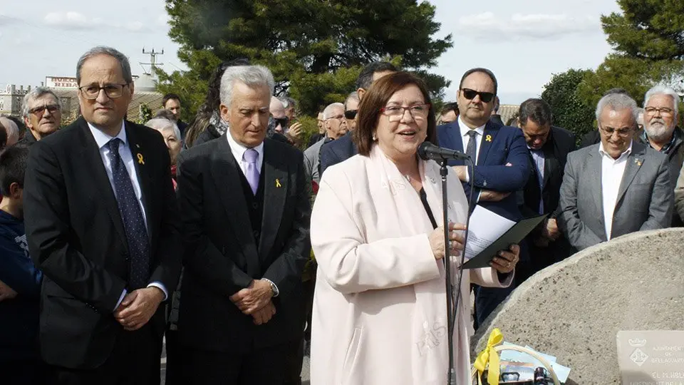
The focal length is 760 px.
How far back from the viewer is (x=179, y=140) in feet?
20.9

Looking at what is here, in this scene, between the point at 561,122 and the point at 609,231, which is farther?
the point at 561,122

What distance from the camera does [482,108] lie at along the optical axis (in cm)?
530

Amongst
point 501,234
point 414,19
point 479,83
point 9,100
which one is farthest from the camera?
point 9,100

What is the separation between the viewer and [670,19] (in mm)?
29750

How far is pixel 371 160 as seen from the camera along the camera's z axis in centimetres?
348

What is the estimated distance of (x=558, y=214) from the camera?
584 centimetres

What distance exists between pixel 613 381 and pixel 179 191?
2792 mm

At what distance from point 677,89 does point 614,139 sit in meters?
25.5

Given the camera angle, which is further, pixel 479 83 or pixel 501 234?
pixel 479 83

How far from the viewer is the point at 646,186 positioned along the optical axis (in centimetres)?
544

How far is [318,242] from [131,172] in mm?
1178

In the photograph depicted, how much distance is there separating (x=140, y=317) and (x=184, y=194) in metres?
0.80

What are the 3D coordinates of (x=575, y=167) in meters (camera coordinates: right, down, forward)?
(1.75, -0.18, 5.73)

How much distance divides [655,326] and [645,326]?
0.06 m

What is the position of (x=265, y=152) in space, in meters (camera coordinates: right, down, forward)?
(-0.44, -0.23, 4.39)

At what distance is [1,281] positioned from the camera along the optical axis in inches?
156

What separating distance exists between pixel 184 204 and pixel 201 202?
0.10 m

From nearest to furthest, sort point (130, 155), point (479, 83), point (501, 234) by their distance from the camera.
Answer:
point (501, 234), point (130, 155), point (479, 83)

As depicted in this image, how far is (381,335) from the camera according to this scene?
3.24 meters

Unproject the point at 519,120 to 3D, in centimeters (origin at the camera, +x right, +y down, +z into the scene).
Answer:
(154, -63, 662)

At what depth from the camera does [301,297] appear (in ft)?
14.4

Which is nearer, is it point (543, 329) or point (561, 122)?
point (543, 329)
